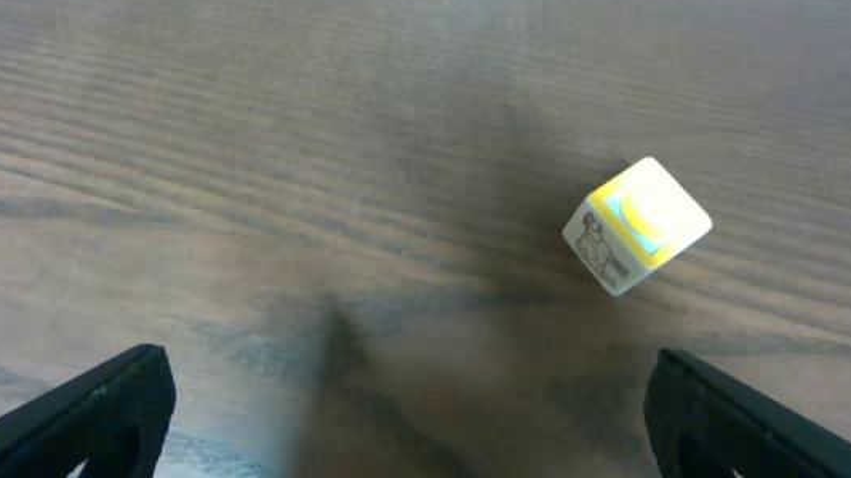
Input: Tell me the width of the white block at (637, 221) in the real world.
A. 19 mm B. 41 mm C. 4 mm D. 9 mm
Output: B
